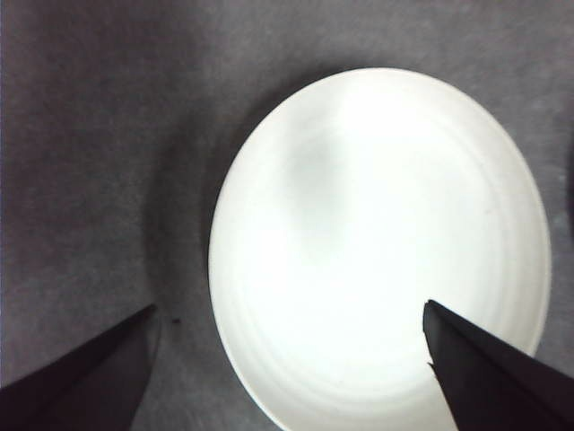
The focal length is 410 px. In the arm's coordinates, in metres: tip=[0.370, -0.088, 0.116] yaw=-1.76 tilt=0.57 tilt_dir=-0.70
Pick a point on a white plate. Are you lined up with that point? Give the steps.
White plate: at (379, 195)
Spot straight below the gripper: (246, 297)
Offset right in the image ≈ 0.081 m
Offset up in the image ≈ 0.057 m
Image right, in the arm's axes = (cos(yaw), sin(yaw)) = (cos(-1.76), sin(-1.76)) = (-0.188, -0.982)
Image up, in the arm's axes = (-sin(yaw), cos(yaw)) = (0.982, -0.188)
Move = offset right * image right + offset up * image up = 0.081 * (-0.188, -0.982) + 0.057 * (0.982, -0.188) = (0.041, -0.090) m
New position = tip + move = (0.370, -0.088) + (0.041, -0.090) = (0.411, -0.178) m
Length of the move = sqrt(0.041^2 + (-0.090)^2) = 0.099 m
Lined up (within 0.02 m)? 0.099 >= 0.02, so no
